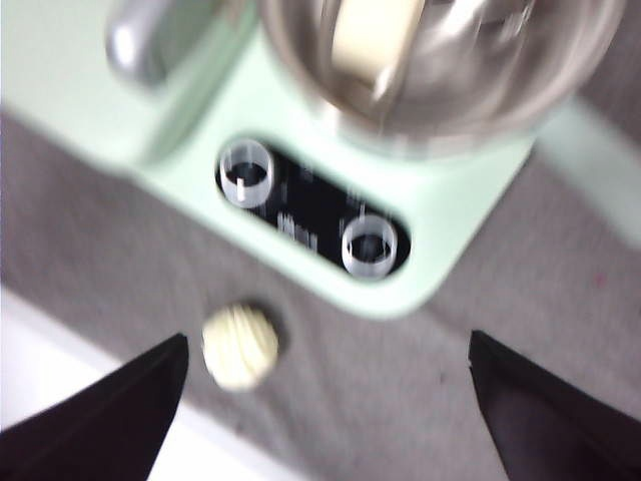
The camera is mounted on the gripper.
I'd like to know the width of the ridged bun at (x=241, y=346).
A) 57 mm
B) 113 mm
C) 80 mm
D) 40 mm
=> A
Give the 3D distance separating the small steamer at (x=441, y=60) and the ridged bun at (x=241, y=346).
A) 419 mm
B) 225 mm
=> B
Please tell me whether the ridged bun at (x=241, y=346) or the smooth cream bun at (x=373, y=30) is farther from the camera.
A) the smooth cream bun
B) the ridged bun
=> B
